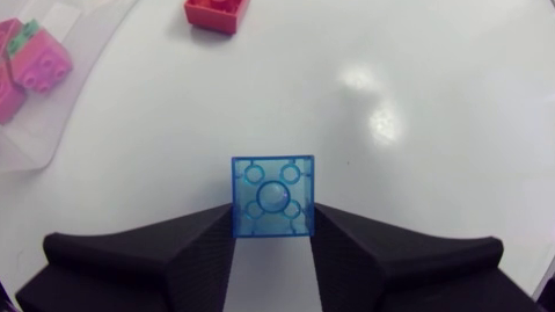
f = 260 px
Tell me how wide the translucent blue brick @ (274, 196) is.
=> 0.032 m
the translucent blue brick @ (274, 196) or the red brick @ (219, 2) nearer to camera
=> the translucent blue brick
